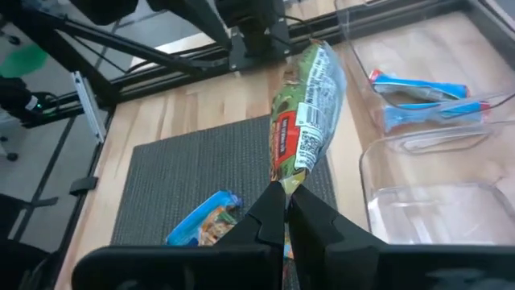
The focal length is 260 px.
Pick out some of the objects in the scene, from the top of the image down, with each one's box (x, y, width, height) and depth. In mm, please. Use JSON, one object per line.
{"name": "clear plastic bin", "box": [336, 0, 179, 136], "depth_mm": 421}
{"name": "blue snack packet", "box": [369, 69, 100, 33], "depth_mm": 403}
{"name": "dark gray mat", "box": [111, 116, 225, 129], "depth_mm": 448}
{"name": "clear plastic bin", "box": [360, 122, 155, 123], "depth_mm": 315}
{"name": "blue snack bag", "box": [166, 191, 76, 55], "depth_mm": 362}

